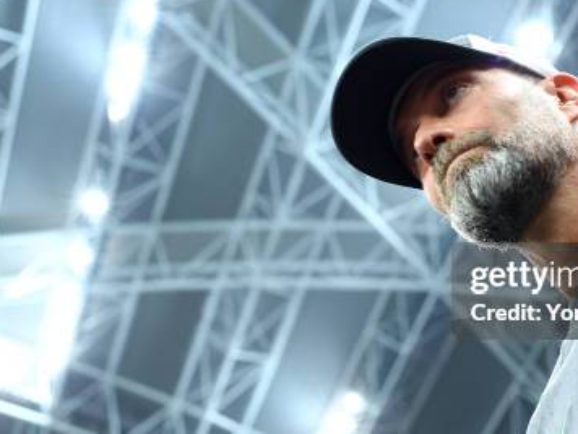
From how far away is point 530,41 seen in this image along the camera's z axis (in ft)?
37.2

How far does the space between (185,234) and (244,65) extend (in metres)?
2.60

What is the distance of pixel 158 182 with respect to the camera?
44.1ft

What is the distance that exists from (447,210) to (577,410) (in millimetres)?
427

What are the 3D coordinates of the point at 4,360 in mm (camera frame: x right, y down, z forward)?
(-3717, 1864, 15152)

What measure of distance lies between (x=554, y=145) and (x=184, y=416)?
45.1 ft

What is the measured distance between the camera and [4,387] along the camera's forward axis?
590 inches

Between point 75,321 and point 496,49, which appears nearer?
point 496,49

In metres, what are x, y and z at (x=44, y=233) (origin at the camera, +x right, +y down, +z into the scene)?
(-2.95, 0.19, 13.94)

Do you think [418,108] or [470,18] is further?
[470,18]

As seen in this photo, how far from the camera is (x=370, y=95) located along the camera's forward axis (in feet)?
7.19

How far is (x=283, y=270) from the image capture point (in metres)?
13.0

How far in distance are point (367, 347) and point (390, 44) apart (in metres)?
12.3

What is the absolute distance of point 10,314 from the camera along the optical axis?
49.1ft

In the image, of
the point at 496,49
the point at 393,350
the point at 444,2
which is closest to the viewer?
the point at 496,49

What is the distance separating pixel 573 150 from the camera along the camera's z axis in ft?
6.22

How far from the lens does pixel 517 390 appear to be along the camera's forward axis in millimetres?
13838

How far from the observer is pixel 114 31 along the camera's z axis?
12512 millimetres

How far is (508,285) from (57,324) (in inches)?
500

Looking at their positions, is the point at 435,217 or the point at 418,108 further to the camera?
the point at 435,217

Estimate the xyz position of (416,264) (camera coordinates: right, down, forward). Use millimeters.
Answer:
(1393, 516, 12342)

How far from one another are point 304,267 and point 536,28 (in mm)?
3711

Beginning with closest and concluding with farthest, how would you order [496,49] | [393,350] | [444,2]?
[496,49] < [444,2] < [393,350]
